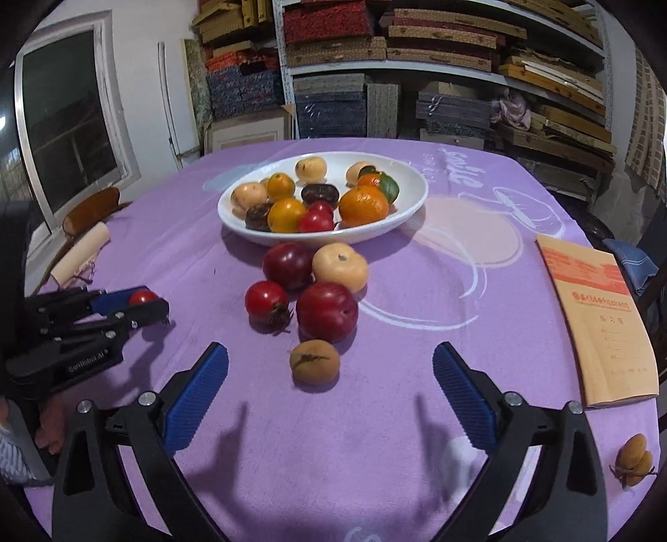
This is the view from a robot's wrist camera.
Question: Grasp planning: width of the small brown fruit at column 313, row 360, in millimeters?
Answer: Around 28 millimeters.

